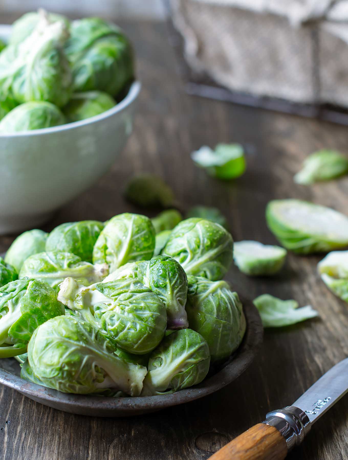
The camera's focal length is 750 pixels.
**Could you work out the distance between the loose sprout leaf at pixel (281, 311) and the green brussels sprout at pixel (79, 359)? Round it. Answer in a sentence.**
Measured in 3D, the distance from the loose sprout leaf at pixel (281, 311) to the green brussels sprout at pixel (79, 359) is 14 cm.

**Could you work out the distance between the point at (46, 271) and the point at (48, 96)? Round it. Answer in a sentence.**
Measured in 3D, the distance from the point at (46, 271) to the point at (48, 96) is 12 cm.

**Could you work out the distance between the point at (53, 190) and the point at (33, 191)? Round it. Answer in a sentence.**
Measured in 3D, the distance from the point at (53, 190) to the point at (33, 191) is 1 cm.

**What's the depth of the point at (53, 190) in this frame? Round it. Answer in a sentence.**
The distance between the lens and the point at (53, 190) is 41 cm.

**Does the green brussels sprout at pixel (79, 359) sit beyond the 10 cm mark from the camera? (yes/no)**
Yes

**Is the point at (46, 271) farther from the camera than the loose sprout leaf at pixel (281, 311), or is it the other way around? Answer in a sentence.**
Between the point at (46, 271) and the loose sprout leaf at pixel (281, 311), the more distant from the lens is the loose sprout leaf at pixel (281, 311).

